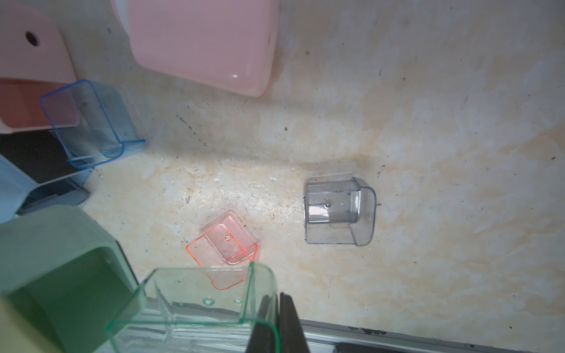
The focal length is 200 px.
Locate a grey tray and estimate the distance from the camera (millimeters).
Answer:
(339,211), 205 millimeters

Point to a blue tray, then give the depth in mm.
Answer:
(91, 122), 182 mm

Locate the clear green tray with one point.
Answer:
(196,293)

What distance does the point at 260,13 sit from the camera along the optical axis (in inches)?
3.52

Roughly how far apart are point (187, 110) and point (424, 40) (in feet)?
0.652

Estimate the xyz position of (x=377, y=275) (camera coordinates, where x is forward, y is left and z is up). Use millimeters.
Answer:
(234, -117, -96)

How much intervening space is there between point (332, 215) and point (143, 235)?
0.215 metres

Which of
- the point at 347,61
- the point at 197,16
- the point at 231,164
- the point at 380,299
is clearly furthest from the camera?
the point at 380,299

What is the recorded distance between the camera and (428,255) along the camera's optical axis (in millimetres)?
221

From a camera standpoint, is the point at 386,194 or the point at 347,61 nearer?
the point at 347,61

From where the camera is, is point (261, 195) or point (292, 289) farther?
point (292, 289)

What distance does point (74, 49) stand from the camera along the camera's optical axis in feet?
0.538

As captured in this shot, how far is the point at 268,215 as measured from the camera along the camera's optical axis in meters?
0.211

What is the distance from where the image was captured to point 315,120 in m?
0.175

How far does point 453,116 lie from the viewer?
16.9 centimetres

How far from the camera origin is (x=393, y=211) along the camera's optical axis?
20.3cm

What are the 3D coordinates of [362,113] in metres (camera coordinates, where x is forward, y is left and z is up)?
(0.171, -0.073, 0.060)

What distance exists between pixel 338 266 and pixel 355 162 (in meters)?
0.118

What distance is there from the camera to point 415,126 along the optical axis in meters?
0.173

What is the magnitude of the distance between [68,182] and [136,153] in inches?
3.04
